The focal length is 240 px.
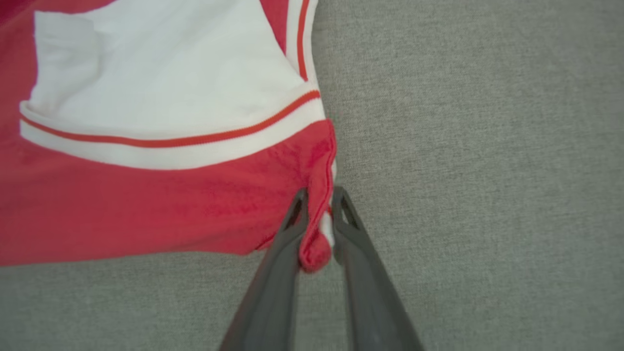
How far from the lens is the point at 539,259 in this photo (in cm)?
11.9

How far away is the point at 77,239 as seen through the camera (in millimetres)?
121

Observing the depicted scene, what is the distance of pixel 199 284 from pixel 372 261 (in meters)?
0.101

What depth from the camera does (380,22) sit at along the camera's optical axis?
0.137m

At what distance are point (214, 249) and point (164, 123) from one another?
70 millimetres

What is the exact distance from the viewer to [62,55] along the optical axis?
0.125 metres

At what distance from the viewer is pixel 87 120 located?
123 mm

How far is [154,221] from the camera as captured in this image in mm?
120

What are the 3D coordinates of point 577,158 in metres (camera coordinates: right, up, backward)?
(0.143, 0.009, -0.123)

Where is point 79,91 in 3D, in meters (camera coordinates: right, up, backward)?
(-0.127, 0.046, -0.125)

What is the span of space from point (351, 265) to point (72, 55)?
180 millimetres

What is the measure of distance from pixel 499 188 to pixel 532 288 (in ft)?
0.175

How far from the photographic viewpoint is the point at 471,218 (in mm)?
122

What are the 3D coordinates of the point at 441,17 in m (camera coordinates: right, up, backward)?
(0.076, 0.092, -0.137)

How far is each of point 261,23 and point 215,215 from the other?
103 millimetres

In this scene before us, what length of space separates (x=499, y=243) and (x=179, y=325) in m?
0.172

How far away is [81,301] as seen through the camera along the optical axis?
12.7 centimetres

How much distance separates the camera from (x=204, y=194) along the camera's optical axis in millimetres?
119
